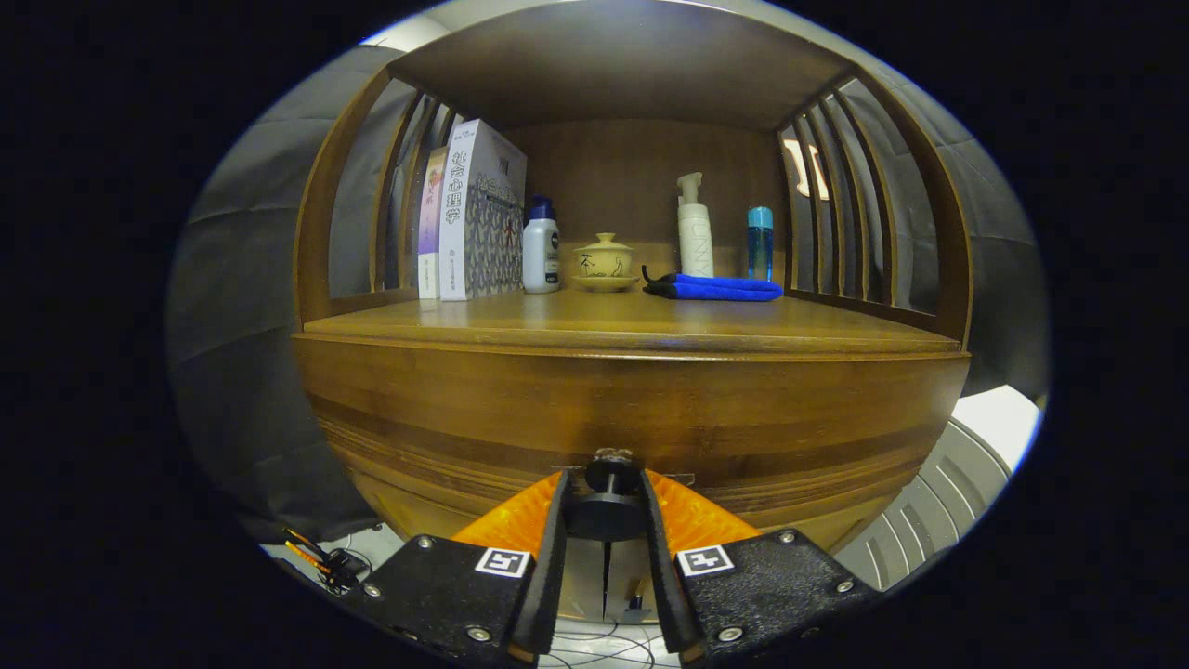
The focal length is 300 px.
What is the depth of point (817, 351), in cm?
12.2
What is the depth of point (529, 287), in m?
0.348
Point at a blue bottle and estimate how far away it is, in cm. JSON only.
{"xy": [761, 243], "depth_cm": 34.2}
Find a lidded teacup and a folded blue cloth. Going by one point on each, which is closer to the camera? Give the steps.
Lidded teacup: at (604, 260), depth: about 34.3 cm
Folded blue cloth: at (719, 287), depth: about 29.9 cm
Compare the depths: 29.9 < 34.3
Closer to the camera: folded blue cloth
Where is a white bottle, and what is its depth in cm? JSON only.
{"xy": [541, 246], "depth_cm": 33.0}
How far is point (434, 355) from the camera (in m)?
0.140
